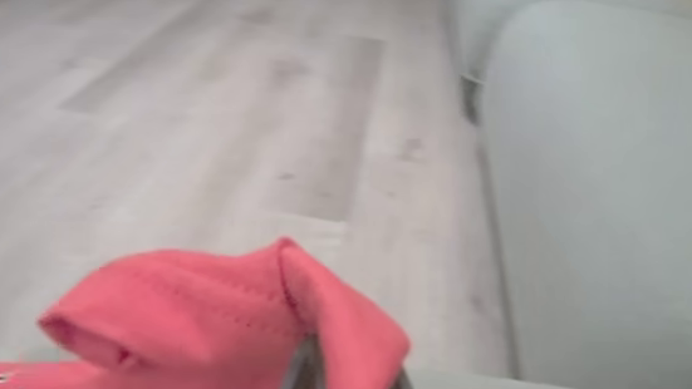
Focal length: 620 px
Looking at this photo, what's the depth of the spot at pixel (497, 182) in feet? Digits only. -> 3.5
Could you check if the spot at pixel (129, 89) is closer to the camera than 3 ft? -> No
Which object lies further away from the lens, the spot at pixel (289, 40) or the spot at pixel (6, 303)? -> spot at pixel (289, 40)
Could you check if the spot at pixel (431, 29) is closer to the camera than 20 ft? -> Yes
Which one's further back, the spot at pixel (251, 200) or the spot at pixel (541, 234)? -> spot at pixel (251, 200)
